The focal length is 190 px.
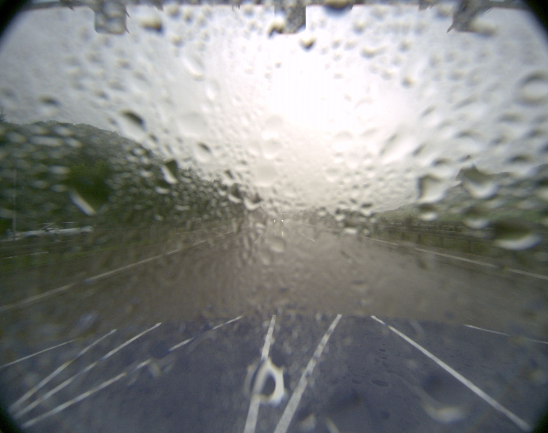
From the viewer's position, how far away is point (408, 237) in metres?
11.3

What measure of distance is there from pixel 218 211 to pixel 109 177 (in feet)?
89.4

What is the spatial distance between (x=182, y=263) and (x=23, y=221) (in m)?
18.7

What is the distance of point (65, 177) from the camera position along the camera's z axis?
117ft

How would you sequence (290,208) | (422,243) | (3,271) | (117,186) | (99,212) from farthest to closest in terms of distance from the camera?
(117,186), (99,212), (422,243), (3,271), (290,208)

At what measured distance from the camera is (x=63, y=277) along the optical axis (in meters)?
5.98

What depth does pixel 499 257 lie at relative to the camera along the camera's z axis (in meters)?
6.75

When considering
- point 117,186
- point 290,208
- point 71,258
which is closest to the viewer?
point 290,208

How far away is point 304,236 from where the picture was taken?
50.8 ft

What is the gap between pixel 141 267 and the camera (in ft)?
22.6

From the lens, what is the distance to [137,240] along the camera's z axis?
12456 millimetres

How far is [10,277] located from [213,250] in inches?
254

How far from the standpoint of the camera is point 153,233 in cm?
1427

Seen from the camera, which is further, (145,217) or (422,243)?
(145,217)

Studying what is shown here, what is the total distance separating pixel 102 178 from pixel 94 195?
5.34 metres

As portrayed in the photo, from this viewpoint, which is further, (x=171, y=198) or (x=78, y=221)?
(x=171, y=198)

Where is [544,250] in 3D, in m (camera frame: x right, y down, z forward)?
(7.18, 0.84, 5.12)

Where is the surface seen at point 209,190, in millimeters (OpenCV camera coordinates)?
(-20449, -8801, 59651)

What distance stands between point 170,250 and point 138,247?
2811 mm

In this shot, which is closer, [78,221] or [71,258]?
[71,258]

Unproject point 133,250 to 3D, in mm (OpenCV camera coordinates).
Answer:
(-8110, 1804, 11061)

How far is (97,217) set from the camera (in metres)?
36.1

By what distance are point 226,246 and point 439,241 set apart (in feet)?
38.3
